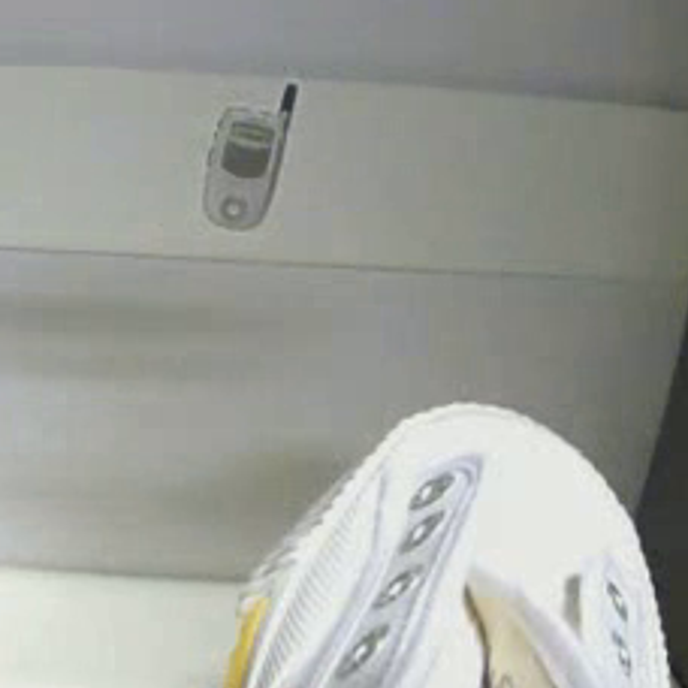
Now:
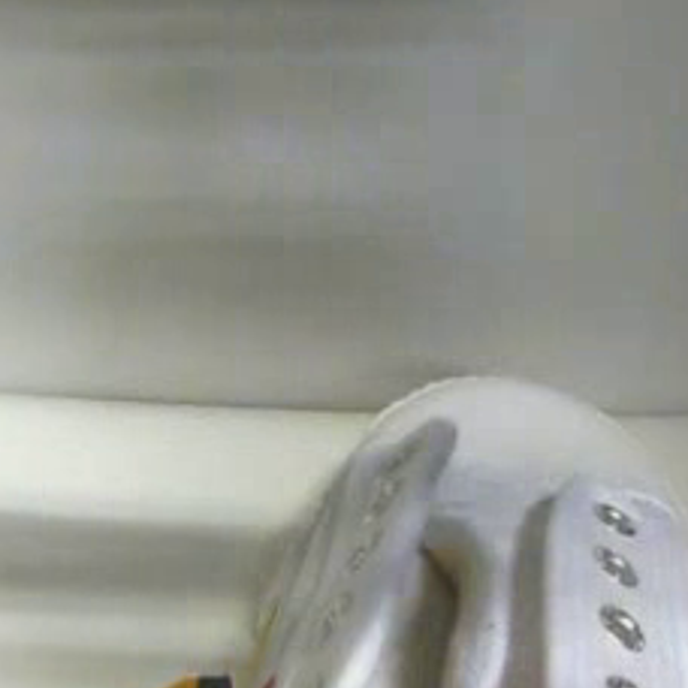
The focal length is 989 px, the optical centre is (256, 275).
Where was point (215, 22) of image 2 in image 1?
[154, 349]
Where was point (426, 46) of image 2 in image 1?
[281, 363]
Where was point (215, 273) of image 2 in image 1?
[154, 496]
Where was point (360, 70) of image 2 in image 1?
[241, 378]
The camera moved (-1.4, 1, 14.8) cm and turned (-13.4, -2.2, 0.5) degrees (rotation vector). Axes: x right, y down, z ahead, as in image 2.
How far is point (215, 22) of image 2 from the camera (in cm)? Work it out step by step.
In image 1: (154, 349)
Lens distortion: too large to triangulate
Depth ≈ 20.6 cm
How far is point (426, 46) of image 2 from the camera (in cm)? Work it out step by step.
In image 1: (281, 363)
Lens distortion: too large to triangulate
Depth ≈ 20.7 cm
